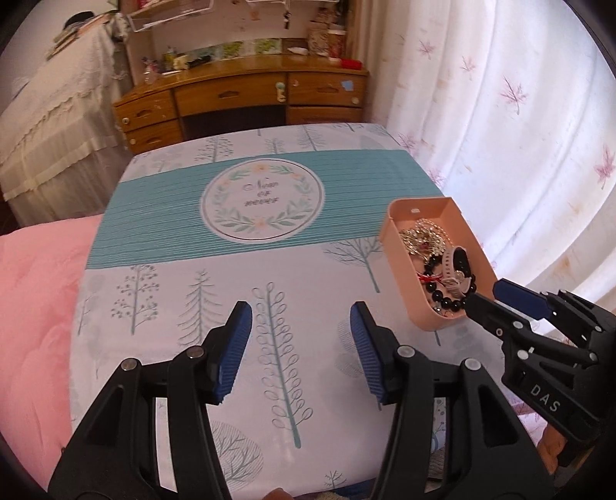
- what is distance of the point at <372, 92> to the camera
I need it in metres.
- Roughly 0.795 m.
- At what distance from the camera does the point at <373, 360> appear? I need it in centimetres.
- It's 7.9 cm away.
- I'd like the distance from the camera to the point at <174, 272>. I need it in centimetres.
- I'd say 27.9 cm.
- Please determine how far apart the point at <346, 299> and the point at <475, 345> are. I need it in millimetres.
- It's about 186 mm.
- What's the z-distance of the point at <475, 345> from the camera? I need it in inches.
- I'd say 8.6 in.
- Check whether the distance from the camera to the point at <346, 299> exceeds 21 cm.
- Yes
